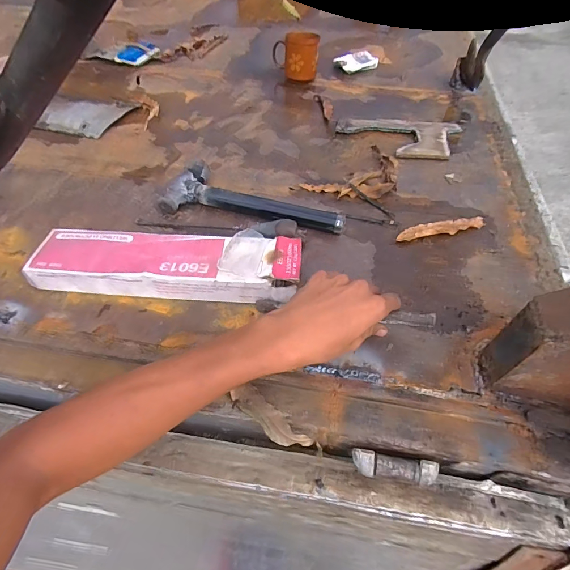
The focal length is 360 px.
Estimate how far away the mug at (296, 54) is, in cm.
78.5
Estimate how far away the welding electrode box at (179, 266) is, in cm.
45.8
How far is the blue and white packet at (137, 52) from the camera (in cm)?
87.9
